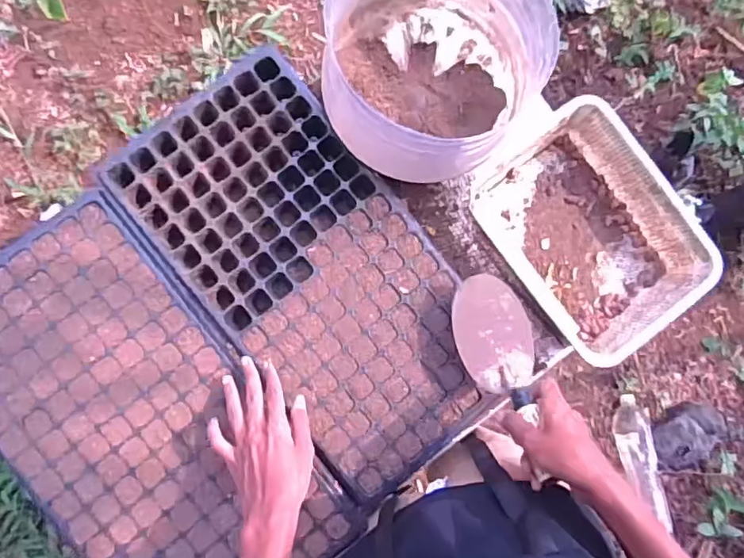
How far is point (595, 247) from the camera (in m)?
0.68
